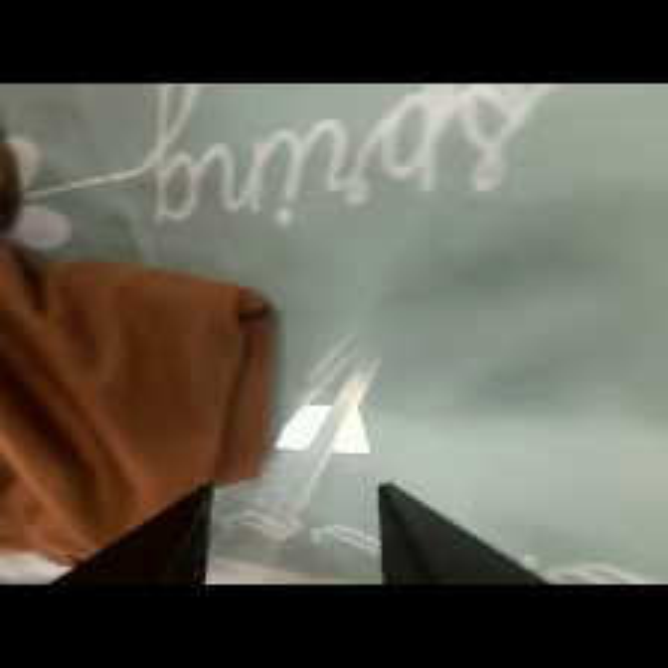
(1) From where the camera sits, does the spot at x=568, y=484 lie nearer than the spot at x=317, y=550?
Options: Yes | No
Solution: Yes
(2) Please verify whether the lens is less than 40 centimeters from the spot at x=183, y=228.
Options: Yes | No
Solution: Yes
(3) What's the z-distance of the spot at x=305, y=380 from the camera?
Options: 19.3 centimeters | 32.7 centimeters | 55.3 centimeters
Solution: 19.3 centimeters
